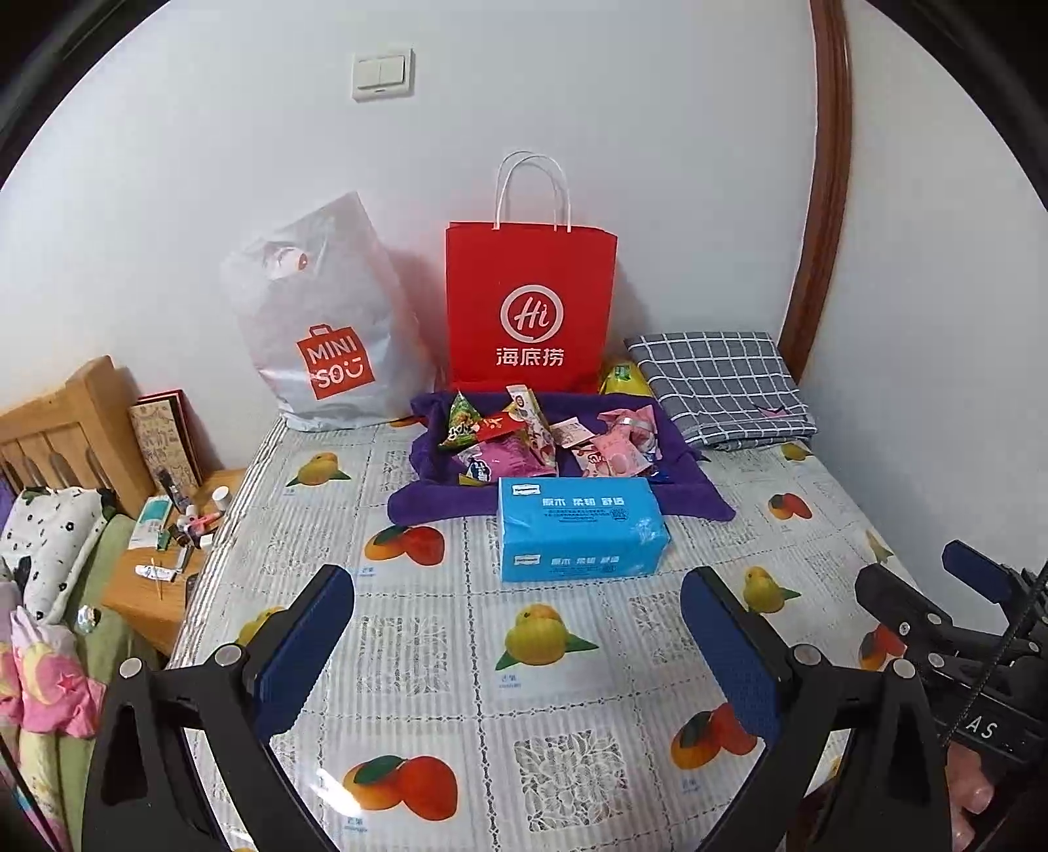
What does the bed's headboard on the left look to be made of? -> It looks like it is made of wood.
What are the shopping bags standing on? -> A table with a fruit-patterned cover
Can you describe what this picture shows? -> A gripper reaches over a table with a fruit-patterned cover, where shopping bags, small snack packets, a blue pack and folded fabric sit against a white wall, with part of a bed to the left.
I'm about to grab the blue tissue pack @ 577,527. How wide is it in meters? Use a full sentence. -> Side to side, the width of the blue tissue pack @ 577,527 is about 0.100m.
